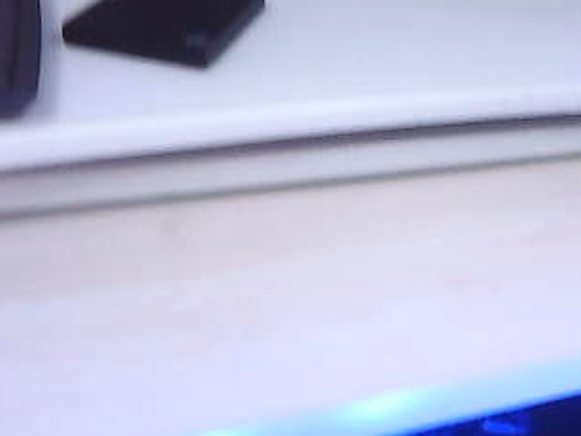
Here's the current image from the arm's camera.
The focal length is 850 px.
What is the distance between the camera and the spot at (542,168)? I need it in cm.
52.0 cm
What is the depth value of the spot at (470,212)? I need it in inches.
18.6 in
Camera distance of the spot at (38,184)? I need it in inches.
16.6 in
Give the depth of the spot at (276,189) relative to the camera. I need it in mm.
481 mm
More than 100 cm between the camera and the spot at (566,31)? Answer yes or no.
no
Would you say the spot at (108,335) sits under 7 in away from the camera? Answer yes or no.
no
